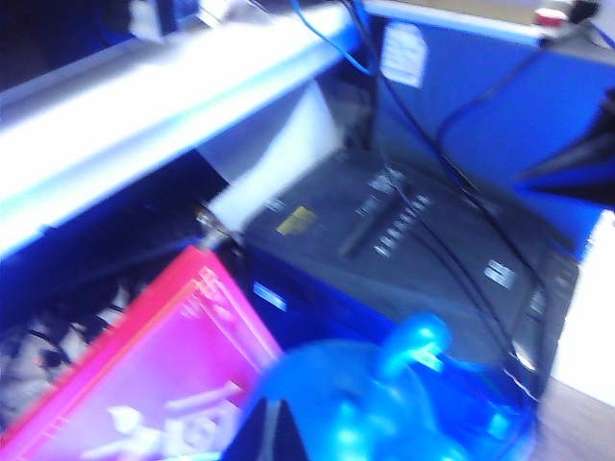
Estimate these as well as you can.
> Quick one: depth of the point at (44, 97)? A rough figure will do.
Roughly 15 inches.
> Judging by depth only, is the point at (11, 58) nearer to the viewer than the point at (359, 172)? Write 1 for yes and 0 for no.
1
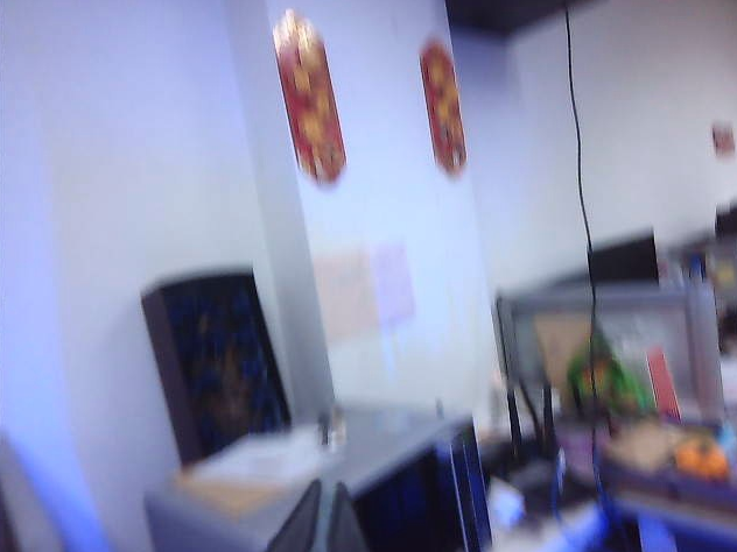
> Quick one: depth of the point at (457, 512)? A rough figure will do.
Roughly 34 inches.
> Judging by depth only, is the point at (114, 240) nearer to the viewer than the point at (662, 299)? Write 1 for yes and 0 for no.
1
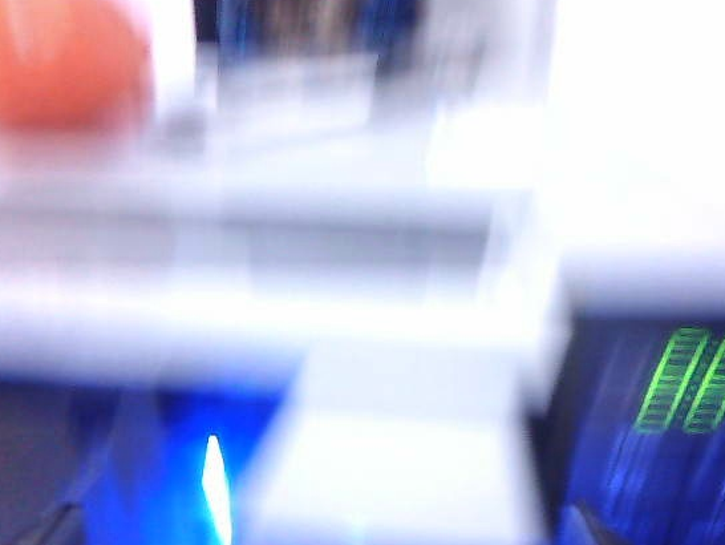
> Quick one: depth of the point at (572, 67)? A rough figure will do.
Roughly 19 inches.
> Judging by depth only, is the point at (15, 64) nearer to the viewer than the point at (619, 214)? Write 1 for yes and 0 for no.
0
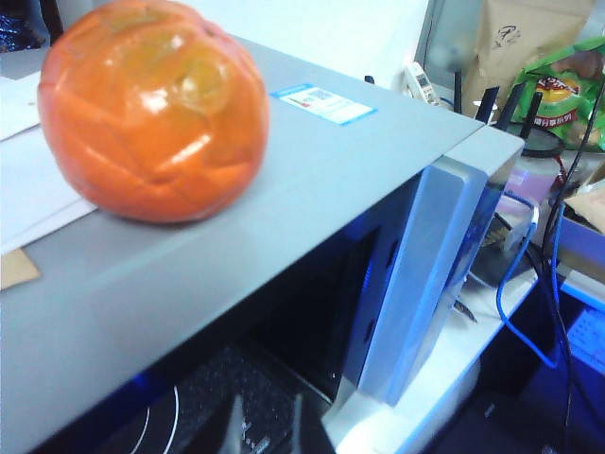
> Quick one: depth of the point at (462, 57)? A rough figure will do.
Roughly 41 inches.
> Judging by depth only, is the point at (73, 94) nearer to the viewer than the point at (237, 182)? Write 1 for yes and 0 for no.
1
